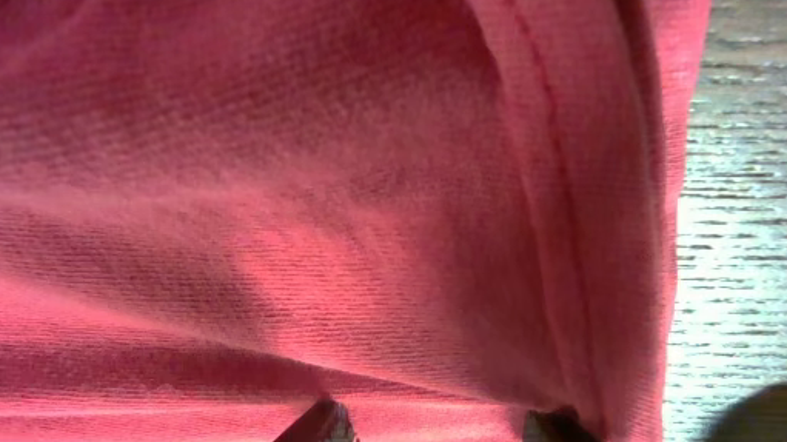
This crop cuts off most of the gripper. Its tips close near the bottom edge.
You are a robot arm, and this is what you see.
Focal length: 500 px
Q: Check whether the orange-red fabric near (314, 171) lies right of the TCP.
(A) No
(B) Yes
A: (A) No
